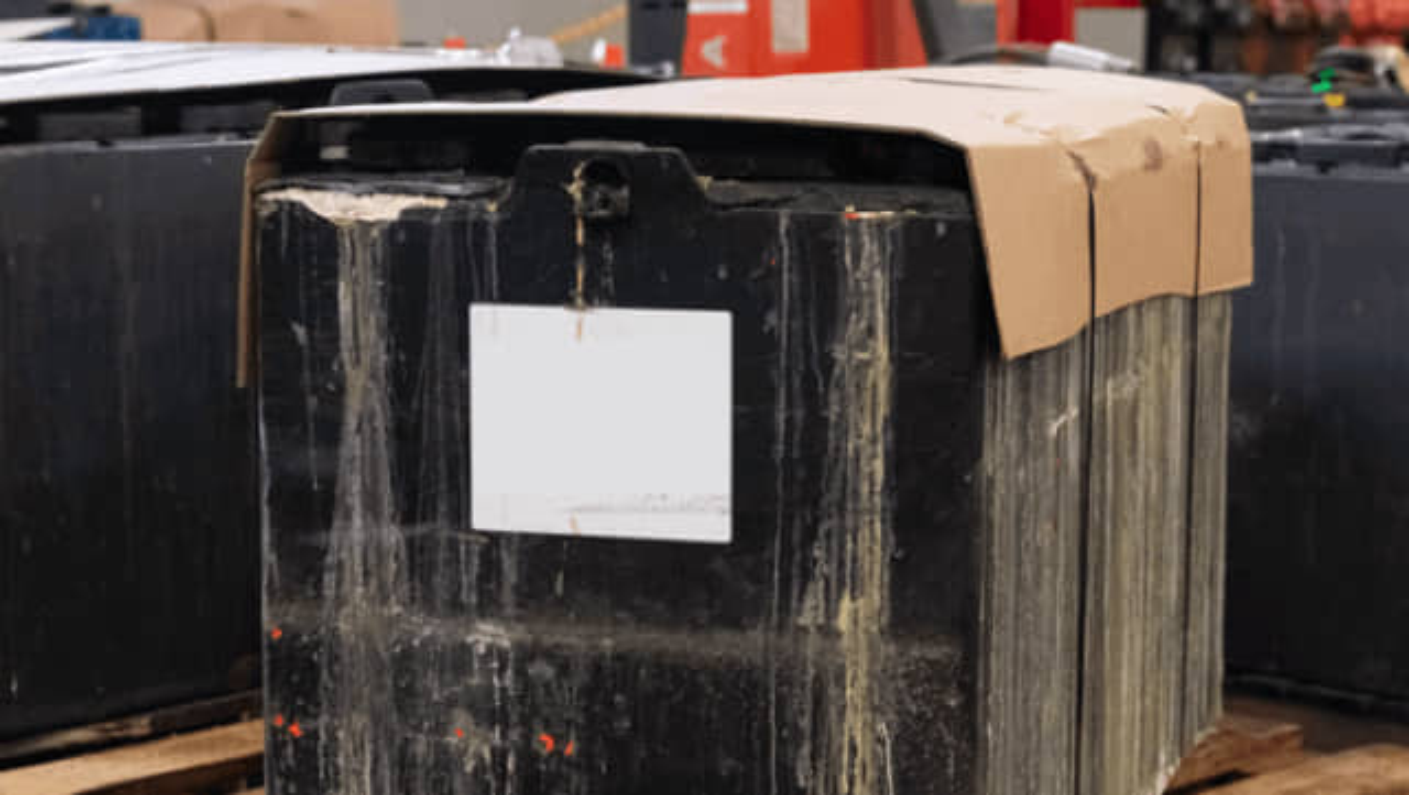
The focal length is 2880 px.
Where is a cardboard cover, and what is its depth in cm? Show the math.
Pixel: (1033, 172)
Edges: (276, 120), (1244, 208)
Span in the image = sqrt((1244 - 276)^2 + (208 - 120)^2) = 972 px
Actual span ≈ 80.0 cm
Distance = focal length * actual span / span in the image = 2880 * 80.0 / 972 = 237.0 cm
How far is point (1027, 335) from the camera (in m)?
2.16
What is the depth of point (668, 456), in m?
2.18
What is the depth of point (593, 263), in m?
2.18
